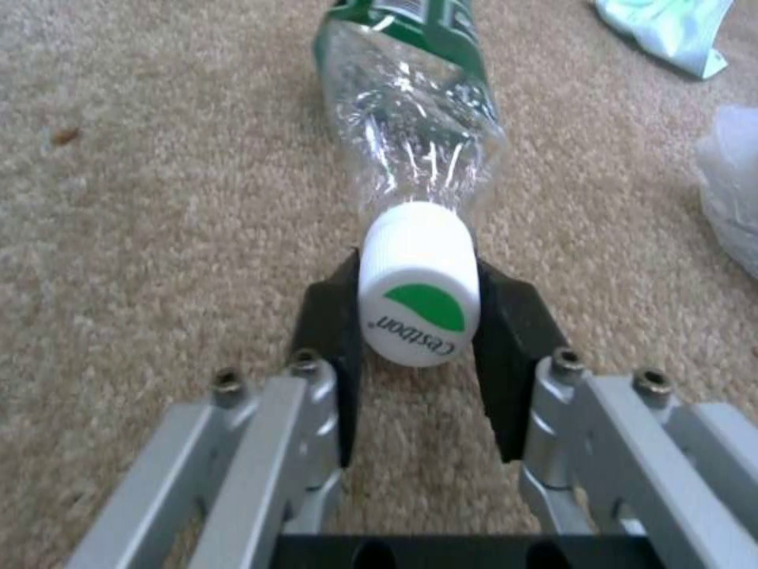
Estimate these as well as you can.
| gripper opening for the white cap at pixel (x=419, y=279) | 3.2 cm |
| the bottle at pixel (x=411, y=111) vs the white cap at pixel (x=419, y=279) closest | the white cap |
